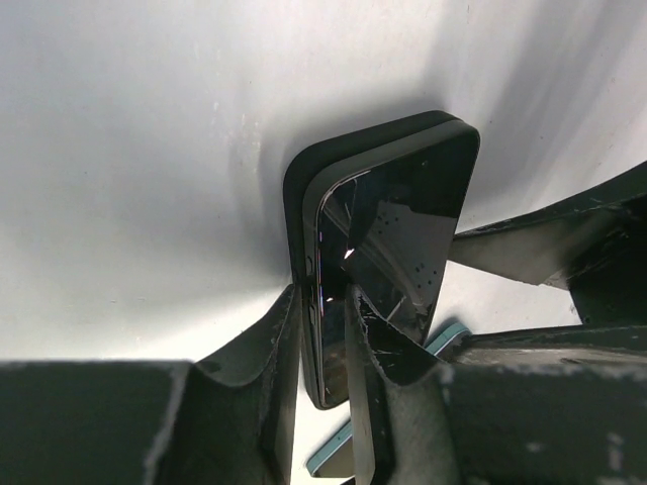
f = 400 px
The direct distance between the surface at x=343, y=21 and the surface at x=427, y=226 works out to three inches.
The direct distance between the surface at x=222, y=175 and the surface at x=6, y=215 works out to two inches.
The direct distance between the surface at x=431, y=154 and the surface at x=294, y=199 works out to two inches.
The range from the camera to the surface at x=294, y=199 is five inches.
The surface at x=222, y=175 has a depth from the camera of five inches.
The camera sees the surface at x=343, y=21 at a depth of four inches.
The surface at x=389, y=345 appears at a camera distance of three inches.
